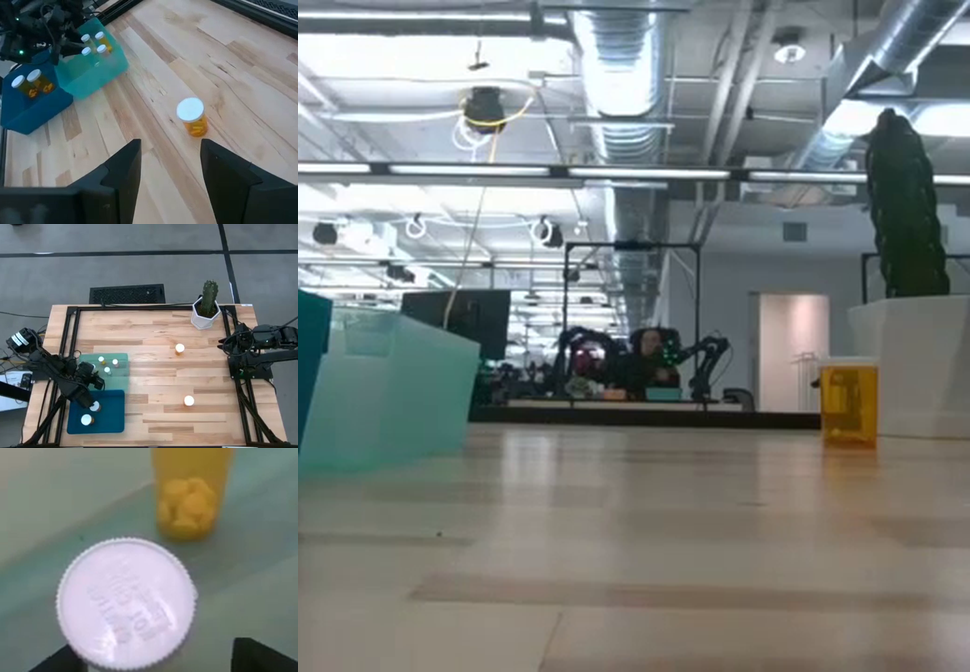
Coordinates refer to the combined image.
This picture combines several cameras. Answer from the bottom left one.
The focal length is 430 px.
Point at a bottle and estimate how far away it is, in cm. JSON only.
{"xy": [125, 611], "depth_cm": 8.8}
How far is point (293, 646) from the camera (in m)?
0.14
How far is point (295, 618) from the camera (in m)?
0.14
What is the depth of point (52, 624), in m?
0.15
